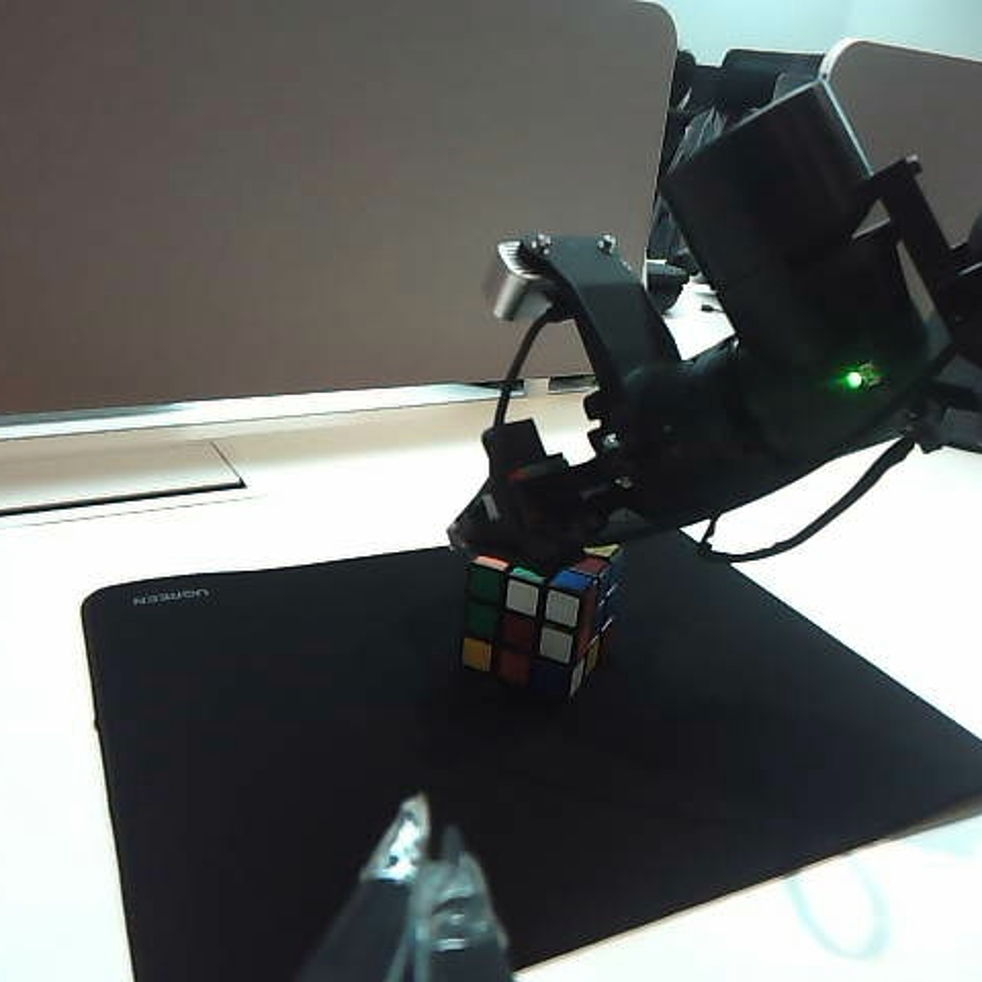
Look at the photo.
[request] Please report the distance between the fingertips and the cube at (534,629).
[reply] Approximately 31.6 cm.
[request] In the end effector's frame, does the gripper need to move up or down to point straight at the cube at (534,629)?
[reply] Down.
